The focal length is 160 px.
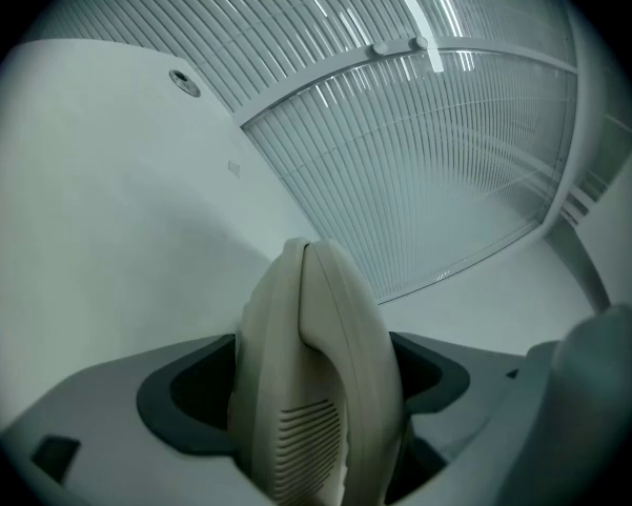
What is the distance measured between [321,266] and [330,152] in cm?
36.5

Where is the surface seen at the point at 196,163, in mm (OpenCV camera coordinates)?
(-127, -96, 133)

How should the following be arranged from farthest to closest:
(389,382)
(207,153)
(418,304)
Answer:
(418,304)
(207,153)
(389,382)

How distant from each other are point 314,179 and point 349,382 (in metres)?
0.425

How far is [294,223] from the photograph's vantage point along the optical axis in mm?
351

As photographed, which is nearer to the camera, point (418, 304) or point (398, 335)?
point (398, 335)

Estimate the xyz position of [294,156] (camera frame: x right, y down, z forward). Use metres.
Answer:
(-0.051, -0.236, 0.352)

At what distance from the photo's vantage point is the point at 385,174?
1.325ft

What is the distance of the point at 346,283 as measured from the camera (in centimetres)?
8.9

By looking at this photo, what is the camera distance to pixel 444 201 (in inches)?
18.80

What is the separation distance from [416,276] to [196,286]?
990mm

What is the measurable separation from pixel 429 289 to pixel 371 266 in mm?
539

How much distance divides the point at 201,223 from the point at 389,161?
1.491ft

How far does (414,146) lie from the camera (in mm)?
347

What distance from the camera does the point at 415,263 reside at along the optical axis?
28.78 inches

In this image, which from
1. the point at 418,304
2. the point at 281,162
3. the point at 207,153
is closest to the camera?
the point at 207,153

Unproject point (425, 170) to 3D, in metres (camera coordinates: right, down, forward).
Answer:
(0.331, -0.252, 0.397)

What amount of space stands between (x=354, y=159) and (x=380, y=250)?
1.270 ft

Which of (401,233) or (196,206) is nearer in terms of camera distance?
(196,206)

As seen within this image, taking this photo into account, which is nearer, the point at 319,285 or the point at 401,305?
the point at 319,285

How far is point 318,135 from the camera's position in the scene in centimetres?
32.3

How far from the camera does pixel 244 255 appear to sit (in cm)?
16.0

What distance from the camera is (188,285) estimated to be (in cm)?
9.0
